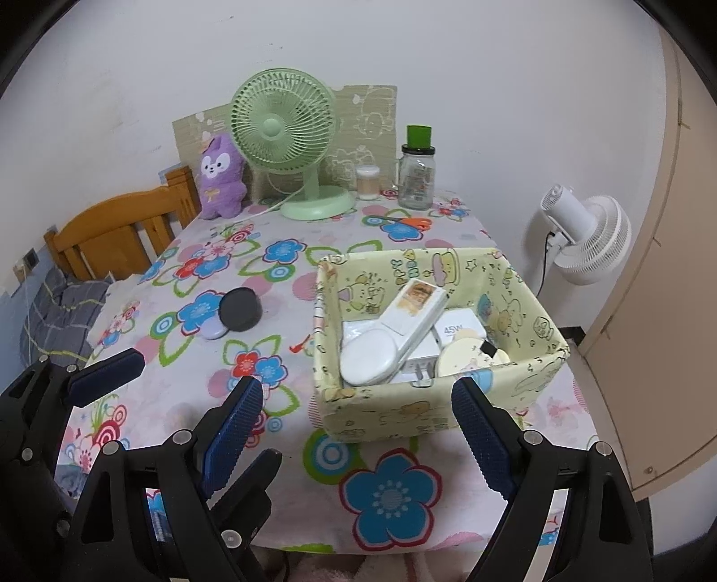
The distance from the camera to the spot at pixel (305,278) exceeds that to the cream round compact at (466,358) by 16.1cm.
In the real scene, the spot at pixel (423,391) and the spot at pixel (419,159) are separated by 50.0cm, point to point.
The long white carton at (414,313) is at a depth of 25.4cm.
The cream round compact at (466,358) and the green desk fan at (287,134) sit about 43.6cm from each other.
